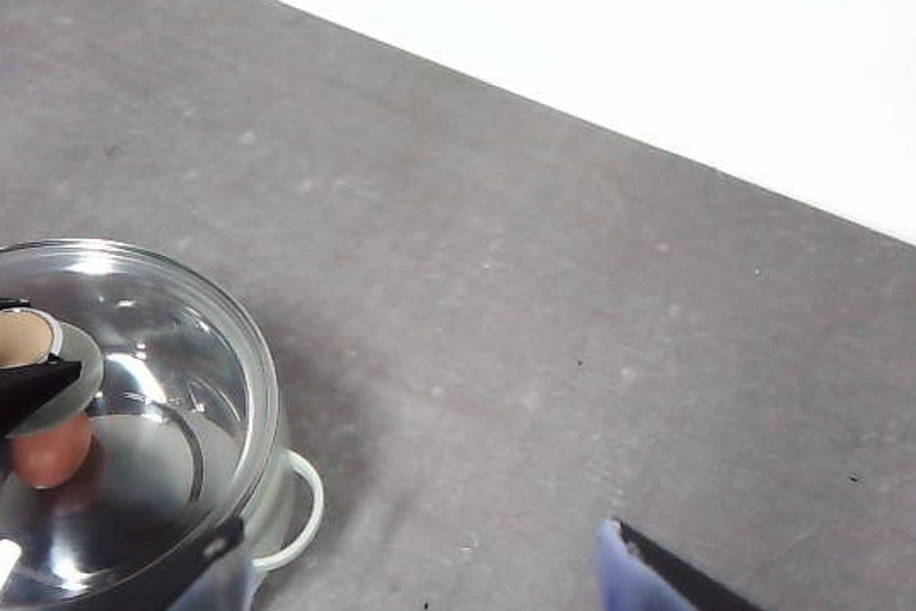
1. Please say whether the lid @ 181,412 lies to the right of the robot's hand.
no
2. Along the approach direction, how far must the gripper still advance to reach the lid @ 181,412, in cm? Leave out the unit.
35.8
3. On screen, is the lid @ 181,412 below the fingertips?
no
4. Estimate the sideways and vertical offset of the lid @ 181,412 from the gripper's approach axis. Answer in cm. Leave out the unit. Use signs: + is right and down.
(-16.4, 12.8)
